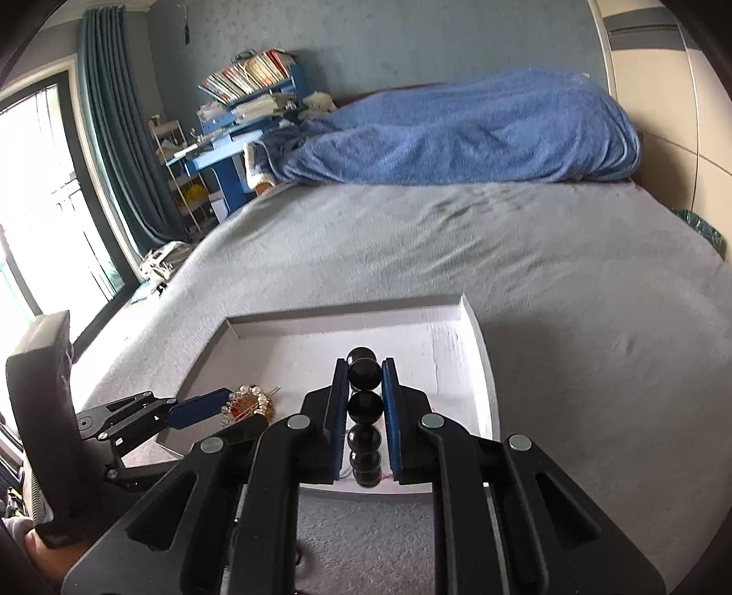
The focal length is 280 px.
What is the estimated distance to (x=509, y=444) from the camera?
0.210ft

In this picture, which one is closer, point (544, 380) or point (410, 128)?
point (544, 380)

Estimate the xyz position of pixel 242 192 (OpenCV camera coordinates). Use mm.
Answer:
(-861, -778, 1790)

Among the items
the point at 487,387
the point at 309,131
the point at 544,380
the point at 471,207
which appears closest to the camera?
the point at 487,387

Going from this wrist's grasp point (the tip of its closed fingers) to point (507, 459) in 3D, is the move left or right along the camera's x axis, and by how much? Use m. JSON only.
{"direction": "right", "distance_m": 0.037}

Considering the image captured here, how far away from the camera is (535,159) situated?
61.7cm

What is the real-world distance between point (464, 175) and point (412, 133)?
21.7 centimetres

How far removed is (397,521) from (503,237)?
428 mm

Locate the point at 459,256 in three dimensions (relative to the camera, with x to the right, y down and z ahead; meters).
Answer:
(0.145, -0.066, 0.403)

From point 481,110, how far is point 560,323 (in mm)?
816

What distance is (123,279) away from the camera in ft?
4.995

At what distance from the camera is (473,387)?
0.730 ft

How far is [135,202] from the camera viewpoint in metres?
1.324

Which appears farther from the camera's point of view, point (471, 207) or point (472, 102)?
point (472, 102)

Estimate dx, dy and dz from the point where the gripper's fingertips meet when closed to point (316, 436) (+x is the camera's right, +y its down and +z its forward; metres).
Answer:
(-0.014, 0.001, -0.058)

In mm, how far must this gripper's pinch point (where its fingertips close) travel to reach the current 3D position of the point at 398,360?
143

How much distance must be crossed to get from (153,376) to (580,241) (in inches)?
27.96

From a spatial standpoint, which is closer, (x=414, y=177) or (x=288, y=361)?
(x=288, y=361)

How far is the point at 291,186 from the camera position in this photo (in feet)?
2.954

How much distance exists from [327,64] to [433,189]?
1264 millimetres

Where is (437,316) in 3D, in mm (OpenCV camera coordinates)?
(78, 16, 286)

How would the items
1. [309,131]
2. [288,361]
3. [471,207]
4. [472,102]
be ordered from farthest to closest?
[309,131], [472,102], [471,207], [288,361]

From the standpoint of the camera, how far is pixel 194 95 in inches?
54.00

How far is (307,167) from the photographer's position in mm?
886

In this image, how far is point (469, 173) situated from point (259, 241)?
60.9 centimetres

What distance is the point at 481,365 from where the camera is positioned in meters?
0.206

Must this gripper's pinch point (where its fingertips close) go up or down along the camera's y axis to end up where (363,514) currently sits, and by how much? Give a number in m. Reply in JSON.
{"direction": "down", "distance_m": 0.116}
